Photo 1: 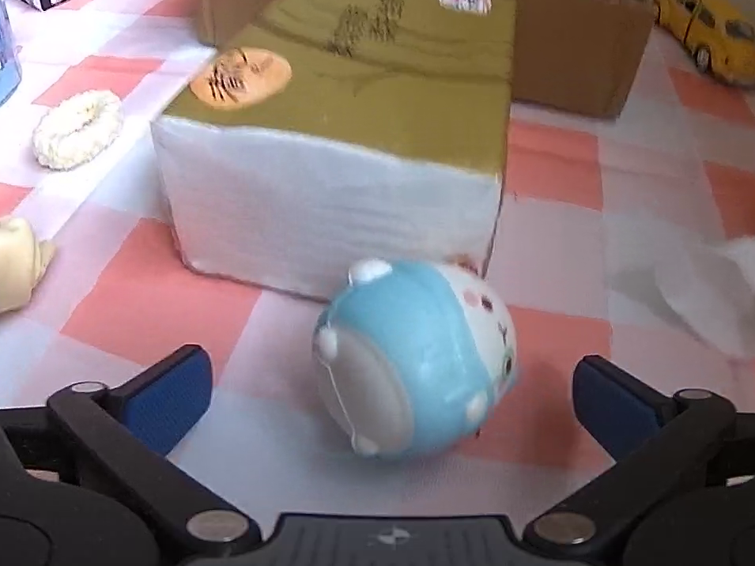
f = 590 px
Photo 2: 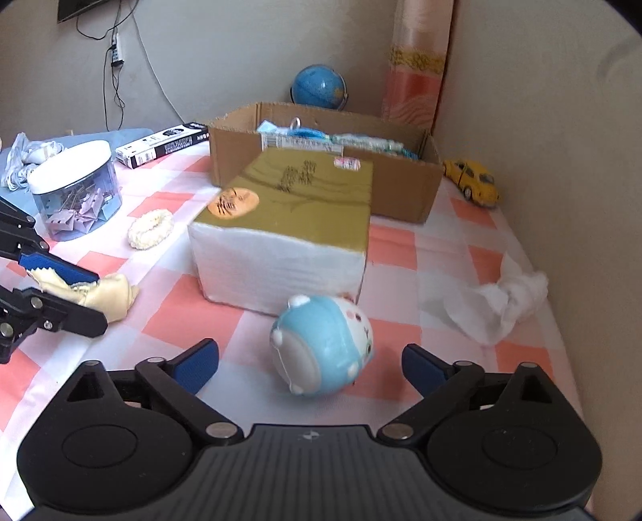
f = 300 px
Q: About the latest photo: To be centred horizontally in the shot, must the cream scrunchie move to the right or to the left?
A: right
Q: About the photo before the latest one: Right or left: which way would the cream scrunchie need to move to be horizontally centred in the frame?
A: right
